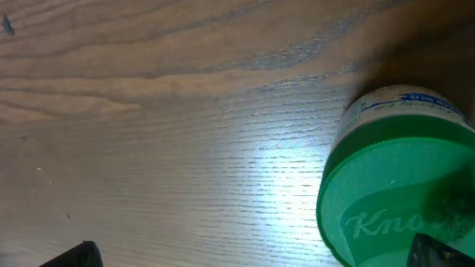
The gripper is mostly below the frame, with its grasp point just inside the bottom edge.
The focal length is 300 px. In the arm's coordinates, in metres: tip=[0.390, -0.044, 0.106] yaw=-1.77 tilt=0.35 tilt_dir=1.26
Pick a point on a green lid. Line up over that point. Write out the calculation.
Green lid: at (418, 179)
Where the gripper would land: (312, 143)
Offset right in the image ≈ 0.047 m
Offset up in the image ≈ 0.023 m, after correcting for the viewing angle (in raw pixels, the point is below the landing spot)
Image right, in the arm's axes = (cos(yaw), sin(yaw)) = (cos(-1.77), sin(-1.77)) = (-0.198, -0.980)
Image up, in the arm's axes = (-sin(yaw), cos(yaw)) = (0.980, -0.198)
Move = offset right × image right + offset up × image up = 0.047 × (-0.198, -0.980) + 0.023 × (0.980, -0.198) = (0.013, -0.051) m
Target = tip + move = (0.390, -0.044) + (0.013, -0.051) = (0.403, -0.095) m
Length of the move = √(0.013² + (-0.051)²) = 0.053 m
Lined up before moving (within 0.02 m)? 0.053 ≥ 0.02, so no
